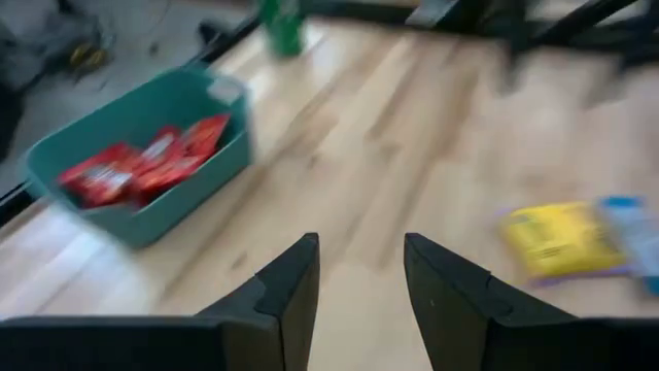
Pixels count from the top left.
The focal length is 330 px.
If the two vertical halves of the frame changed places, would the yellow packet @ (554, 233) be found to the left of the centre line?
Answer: yes
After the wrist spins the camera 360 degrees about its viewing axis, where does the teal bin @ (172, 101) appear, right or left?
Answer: left
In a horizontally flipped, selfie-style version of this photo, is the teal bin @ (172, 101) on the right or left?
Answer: right
